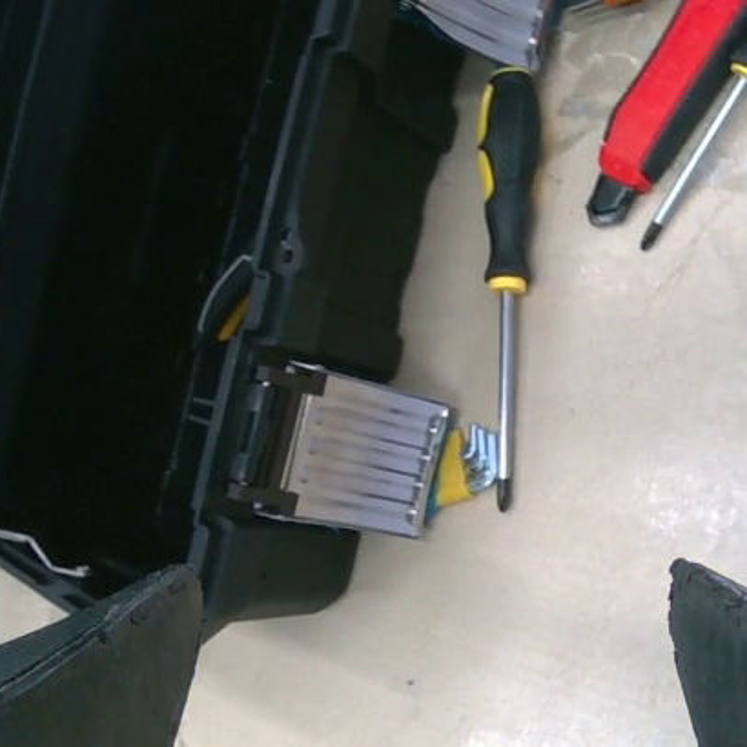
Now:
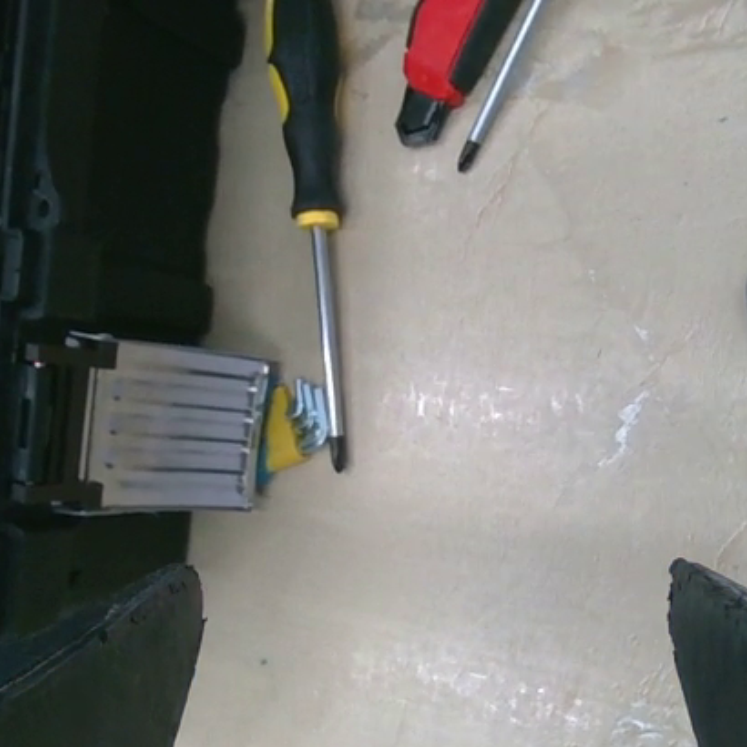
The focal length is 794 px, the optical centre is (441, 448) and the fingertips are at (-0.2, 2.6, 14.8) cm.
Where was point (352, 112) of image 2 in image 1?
[546, 194]
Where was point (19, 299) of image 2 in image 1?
[259, 329]
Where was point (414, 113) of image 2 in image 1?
[604, 197]
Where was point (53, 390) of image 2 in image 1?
[273, 407]
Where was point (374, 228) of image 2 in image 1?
[557, 295]
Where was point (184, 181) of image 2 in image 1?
[393, 245]
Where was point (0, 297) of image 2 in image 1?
[244, 327]
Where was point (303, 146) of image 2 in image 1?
[502, 220]
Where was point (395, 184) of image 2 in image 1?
[580, 258]
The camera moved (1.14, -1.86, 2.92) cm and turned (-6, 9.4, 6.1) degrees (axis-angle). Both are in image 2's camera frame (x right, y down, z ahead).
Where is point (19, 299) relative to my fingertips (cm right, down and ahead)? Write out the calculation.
In image 1: (259, 329)
Lens distortion: small
Without the rotation = (259, 329) rotated by (6, -9.4, -6.1) degrees = (92, 262)
Disparity in x = 92 - 19 = 73 px
Pixels from centre = 92 - 441 = -349 px
Depth = (focal length * move right - pixels from centre * move ahead) / disparity = (794 * 1.14 - (-349) * 2.92) / 73 = (905.16 - (-1019.08)) / 73 = 1924.24 / 73 = 26.4 cm
Right of the camera = (x - centre x) * depth / focal length = (19 - 441) * 26.4 / 794 = -14.0 cm
Down from the camera = (y - centre y) * depth / focal length = (299 - 448) * 26.4 / 794 = -5.0 cm
From the fingertips = (right, down, depth) - fingertips = (-14.0, -5.0, 26.4) - (-0.2, 2.6, 14.8) = (-13.8, -7.6, 11.6) cm
Between the fingers? no
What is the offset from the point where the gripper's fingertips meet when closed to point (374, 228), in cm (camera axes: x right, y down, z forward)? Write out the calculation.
In image 1: (557, 295)
Lens distortion: small
Without the rotation = (557, 295) rotated by (6, -9.4, -6.1) degrees = (406, 204)
Disparity in x = 406 - 374 = 32 px
Pixels from centre = 406 - 441 = -35 px
Depth = (focal length * move right - pixels from centre * move ahead) / disparity = (794 * 1.14 - (-35) * 2.92) / 32 = (905.16 - (-102.2)) / 32 = 1007.36 / 32 = 31.5 cm
Right of the camera = (x - centre x) * depth / focal length = (374 - 441) * 31.5 / 794 = -2.7 cm
Down from the camera = (y - centre y) * depth / focal length = (228 - 448) * 31.5 / 794 = -8.7 cm
From the fingertips = (right, down, depth) - fingertips = (-2.7, -8.7, 31.5) - (-0.2, 2.6, 14.8) = (-2.5, -11.3, 16.7) cm
Between the fingers? no
